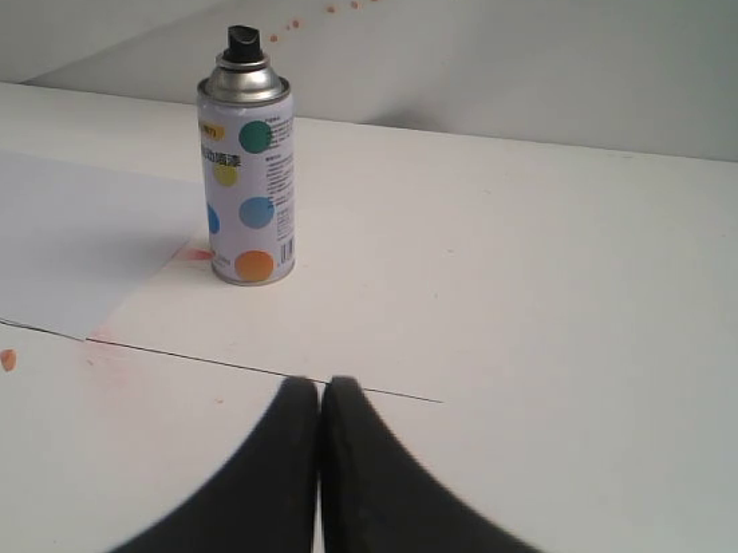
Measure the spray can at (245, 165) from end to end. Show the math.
Real size ≈ 16.8 cm
Opposite edges: (244, 27), (247, 284)
Size in pixels = √((247 − 244)² + (284 − 27)²) = 257 px
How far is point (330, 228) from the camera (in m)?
0.533
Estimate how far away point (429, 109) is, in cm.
69.7
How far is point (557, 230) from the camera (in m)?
0.534
